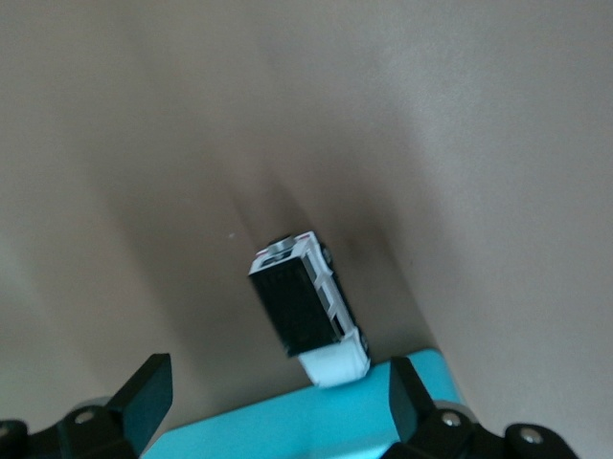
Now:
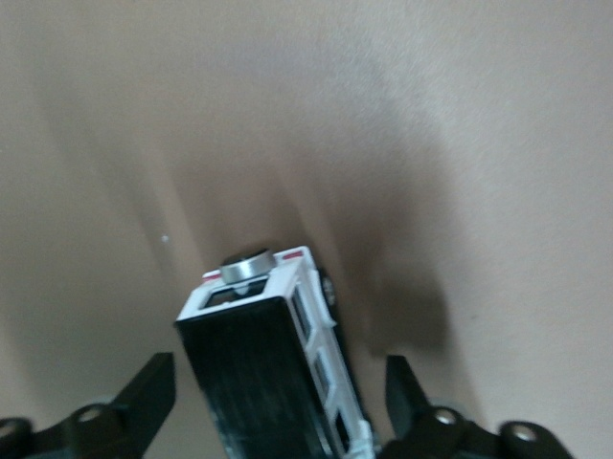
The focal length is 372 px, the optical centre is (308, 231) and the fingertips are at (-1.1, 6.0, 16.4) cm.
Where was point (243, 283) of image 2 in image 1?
[279, 253]
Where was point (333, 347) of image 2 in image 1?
[333, 285]
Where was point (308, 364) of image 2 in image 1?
[316, 290]
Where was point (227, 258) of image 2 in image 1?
[270, 241]
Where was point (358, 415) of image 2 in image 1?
[350, 321]
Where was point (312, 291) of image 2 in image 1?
[316, 255]
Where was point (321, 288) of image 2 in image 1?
[322, 253]
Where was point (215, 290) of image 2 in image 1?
[265, 259]
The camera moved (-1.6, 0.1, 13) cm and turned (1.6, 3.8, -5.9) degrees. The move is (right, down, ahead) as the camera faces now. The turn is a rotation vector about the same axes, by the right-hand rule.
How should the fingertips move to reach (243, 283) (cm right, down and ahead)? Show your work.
In image 1: (279, 253)
Lens distortion: small
With the camera's turn undone = (279, 253) rotated by (-1.6, -3.8, 5.9) degrees = (251, 259)
Shift in y = 259 - 283 = -24 px
Pixels from centre = 259 - 231 = 28 px
Depth = (focal length · move down - pixels from centre · move ahead) / shift = (372 · 0.1 - 28 · 13) / (-24) = (37.2 - 364) / (-24) = -326.8 / (-24) = 13.6 cm
Right of the camera = (x - centre x) · depth / focal length = (243 - 308) · 13.6 / 372 = -2.4 cm
Down from the camera = (y - centre y) · depth / focal length = (283 - 231) · 13.6 / 372 = 1.9 cm
From the fingertips = (right, down, depth) - fingertips = (-2.4, 1.9, 13.6) - (-1.1, 6.0, 16.4) = (-1.3, -4.1, -2.8) cm
Is that point where the fingertips would close? no
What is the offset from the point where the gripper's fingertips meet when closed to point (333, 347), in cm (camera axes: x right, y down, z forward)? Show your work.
In image 1: (333, 285)
Lens distortion: small
With the camera's turn undone = (333, 285) rotated by (-1.6, -3.8, 5.9) degrees = (302, 297)
Shift in y = 297 - 347 = -50 px
Pixels from centre = 297 - 231 = 66 px
Depth = (focal length · move down - pixels from centre · move ahead) / shift = (372 · 0.1 - 66 · 13) / (-50) = (37.2 - 858) / (-50) = -820.8 / (-50) = 16.4 cm
Right of the camera = (x - centre x) · depth / focal length = (333 - 308) · 16.4 / 372 = 1.1 cm
Down from the camera = (y - centre y) · depth / focal length = (347 - 231) · 16.4 / 372 = 5.1 cm
From the fingertips = (right, down, depth) - fingertips = (1.1, 5.1, 16.4) - (-1.1, 6.0, 16.4) = (2.2, -0.9, 0.0) cm
Is that point where the fingertips would close? maybe
